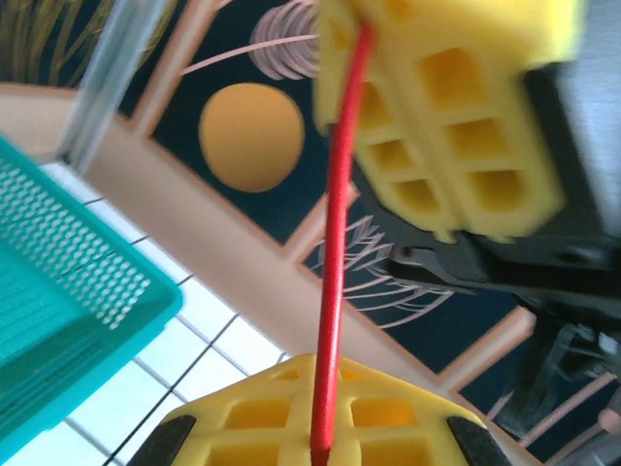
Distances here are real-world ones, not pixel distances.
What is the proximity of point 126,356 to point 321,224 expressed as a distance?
37.5 centimetres

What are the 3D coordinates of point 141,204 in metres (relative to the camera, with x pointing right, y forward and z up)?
(-0.313, 0.714, 0.058)

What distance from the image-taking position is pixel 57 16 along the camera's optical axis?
20.31 inches

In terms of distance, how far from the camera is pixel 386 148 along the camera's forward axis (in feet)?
0.279

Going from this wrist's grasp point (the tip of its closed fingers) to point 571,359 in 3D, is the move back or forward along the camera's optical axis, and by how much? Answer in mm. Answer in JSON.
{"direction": "forward", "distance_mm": 78}

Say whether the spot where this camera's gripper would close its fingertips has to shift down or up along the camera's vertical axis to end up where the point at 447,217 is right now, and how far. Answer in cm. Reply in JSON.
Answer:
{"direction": "up", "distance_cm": 3.8}

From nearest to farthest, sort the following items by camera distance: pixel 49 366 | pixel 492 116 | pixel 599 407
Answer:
pixel 492 116, pixel 49 366, pixel 599 407

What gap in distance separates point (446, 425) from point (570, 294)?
5.0 cm

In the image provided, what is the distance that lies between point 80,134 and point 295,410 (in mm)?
764

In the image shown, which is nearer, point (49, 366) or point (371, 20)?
point (371, 20)

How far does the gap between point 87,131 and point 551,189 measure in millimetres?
775

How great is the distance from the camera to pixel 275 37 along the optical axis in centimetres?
57.6

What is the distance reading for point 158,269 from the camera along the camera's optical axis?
44.6 cm

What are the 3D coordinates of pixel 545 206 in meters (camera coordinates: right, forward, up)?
(0.042, 0.067, 0.005)

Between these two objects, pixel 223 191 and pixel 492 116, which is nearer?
pixel 492 116

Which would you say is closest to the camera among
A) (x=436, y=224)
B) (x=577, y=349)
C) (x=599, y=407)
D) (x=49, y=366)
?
(x=436, y=224)

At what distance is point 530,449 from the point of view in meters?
0.640

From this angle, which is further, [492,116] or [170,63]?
[170,63]

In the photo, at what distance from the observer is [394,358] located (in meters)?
0.673

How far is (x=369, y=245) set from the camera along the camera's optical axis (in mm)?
632

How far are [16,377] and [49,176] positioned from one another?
0.724 ft

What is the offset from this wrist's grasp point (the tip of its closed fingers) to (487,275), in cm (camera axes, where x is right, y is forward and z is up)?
(4.3, 0.2, 2.4)

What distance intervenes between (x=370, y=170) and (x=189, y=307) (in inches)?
21.48

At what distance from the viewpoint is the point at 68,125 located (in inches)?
26.24

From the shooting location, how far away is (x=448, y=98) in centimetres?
6.4

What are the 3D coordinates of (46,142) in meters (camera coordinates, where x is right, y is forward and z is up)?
(-0.451, 0.652, 0.159)

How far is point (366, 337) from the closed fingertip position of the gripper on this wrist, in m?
0.608
